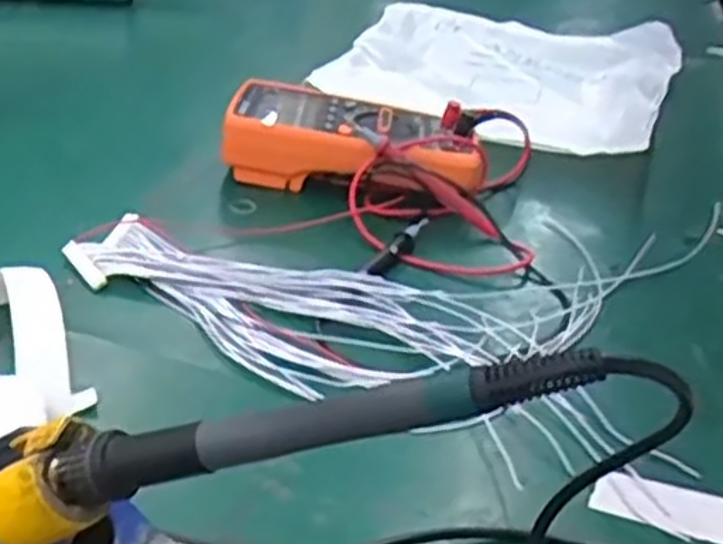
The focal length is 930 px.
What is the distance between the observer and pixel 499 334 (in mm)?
524

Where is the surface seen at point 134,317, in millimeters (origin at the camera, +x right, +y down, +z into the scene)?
(-128, 26, 514)

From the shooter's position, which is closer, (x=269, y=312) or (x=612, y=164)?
(x=269, y=312)

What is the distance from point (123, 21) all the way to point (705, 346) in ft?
2.236

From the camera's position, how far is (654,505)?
0.434 meters

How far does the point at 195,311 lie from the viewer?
1.709 ft

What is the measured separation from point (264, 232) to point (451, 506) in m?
0.253

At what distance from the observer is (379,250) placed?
1.951ft

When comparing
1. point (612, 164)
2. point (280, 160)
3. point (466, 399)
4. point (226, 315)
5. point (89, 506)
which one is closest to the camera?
point (466, 399)

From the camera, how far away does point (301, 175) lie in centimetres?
64.8

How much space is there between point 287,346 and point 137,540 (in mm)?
167

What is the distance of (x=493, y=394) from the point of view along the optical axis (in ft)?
0.816

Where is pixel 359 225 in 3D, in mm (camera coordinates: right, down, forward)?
(-2, -31, 608)

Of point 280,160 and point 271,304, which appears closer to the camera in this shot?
point 271,304

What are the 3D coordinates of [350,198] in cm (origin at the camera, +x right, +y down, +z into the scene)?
(-0.7, -4.9, 61.9)

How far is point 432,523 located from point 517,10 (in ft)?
2.876

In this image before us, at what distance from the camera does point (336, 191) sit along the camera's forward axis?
64.8cm

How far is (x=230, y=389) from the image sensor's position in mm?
469

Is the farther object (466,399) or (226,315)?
(226,315)

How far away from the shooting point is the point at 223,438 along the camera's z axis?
0.901 feet

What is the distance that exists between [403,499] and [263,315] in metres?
0.148

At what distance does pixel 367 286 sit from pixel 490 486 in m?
0.152

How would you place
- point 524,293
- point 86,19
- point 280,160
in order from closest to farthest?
point 524,293, point 280,160, point 86,19
